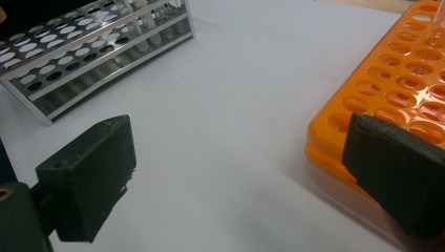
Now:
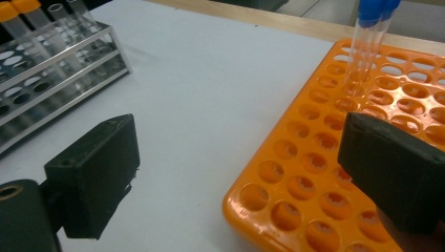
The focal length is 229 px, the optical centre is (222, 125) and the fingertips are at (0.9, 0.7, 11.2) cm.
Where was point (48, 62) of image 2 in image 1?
[131, 17]
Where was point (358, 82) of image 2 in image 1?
[441, 37]
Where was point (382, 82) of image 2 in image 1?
out of view
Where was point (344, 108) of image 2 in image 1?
[428, 57]
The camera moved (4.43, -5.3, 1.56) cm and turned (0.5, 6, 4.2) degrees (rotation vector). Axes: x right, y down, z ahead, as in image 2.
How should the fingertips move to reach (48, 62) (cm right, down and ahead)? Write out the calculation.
In image 1: (131, 17)
Lens distortion: small
Without the rotation = (131, 17) rotated by (-0.5, -6, -4.2) degrees = (94, 22)
Disparity in x = 94 - 48 = 46 px
Pixels from centre = 94 - 222 = -128 px
Depth = (focal length * move right - pixels from centre * move ahead) / disparity = (229 * 4.43 - (-128) * 1.56) / 46 = (1014.47 - (-199.68)) / 46 = 1214.15 / 46 = 26.4 cm
Right of the camera ≈ -20.2 cm
Down from the camera ≈ -7.4 cm
From the fingertips = (right, down, depth) - fingertips = (-20.2, -7.4, 26.4) - (0.9, 0.7, 11.2) = (-21.1, -8.1, 15.2) cm
Between the fingers? no
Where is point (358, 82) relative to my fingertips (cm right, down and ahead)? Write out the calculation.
In image 1: (441, 37)
Lens distortion: small
Without the rotation = (441, 37) rotated by (-0.5, -6, -4.2) degrees = (392, 33)
Disparity in y = 33 - 82 = -49 px
Pixels from centre = 33 - 125 = -92 px
Depth = (focal length * move down - pixels from centre * move ahead) / disparity = (229 * (-5.3) - (-92) * 1.56) / (-49) = (-1213.7 - (-143.52)) / (-49) = -1070.18 / (-49) = 21.8 cm
Right of the camera ≈ 13.1 cm
Down from the camera ≈ -4.2 cm
From the fingertips = (right, down, depth) - fingertips = (13.1, -4.2, 21.8) - (0.9, 0.7, 11.2) = (12.2, -4.9, 10.6) cm
Between the fingers? no
